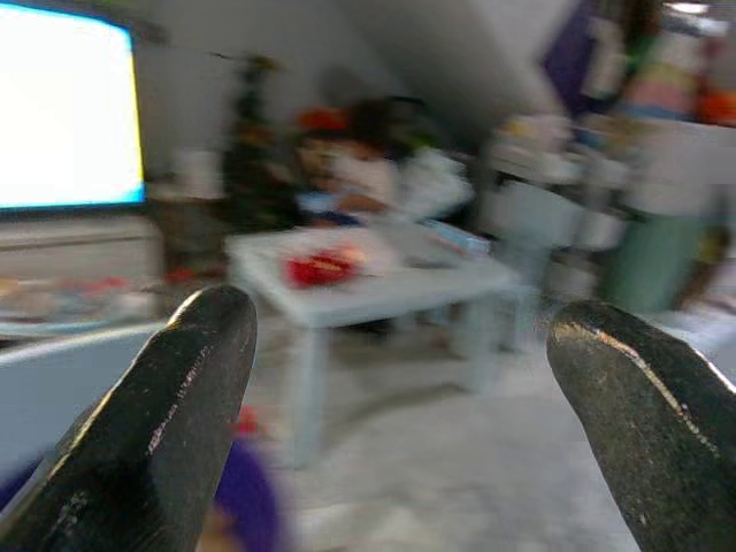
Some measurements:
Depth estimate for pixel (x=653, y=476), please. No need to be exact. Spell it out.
sixty-nine millimetres
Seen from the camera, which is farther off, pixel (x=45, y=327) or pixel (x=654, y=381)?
pixel (x=45, y=327)
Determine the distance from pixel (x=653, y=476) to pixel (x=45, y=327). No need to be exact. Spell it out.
one thousand two hundred eighteen millimetres
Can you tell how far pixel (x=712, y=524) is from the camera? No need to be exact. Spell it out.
sixty-four millimetres
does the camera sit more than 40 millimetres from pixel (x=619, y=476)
yep
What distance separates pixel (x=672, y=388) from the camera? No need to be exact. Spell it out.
sixty-eight millimetres
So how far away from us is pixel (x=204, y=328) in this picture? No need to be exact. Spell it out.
seventy-six millimetres
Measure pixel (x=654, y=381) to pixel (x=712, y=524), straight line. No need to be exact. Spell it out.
twenty millimetres
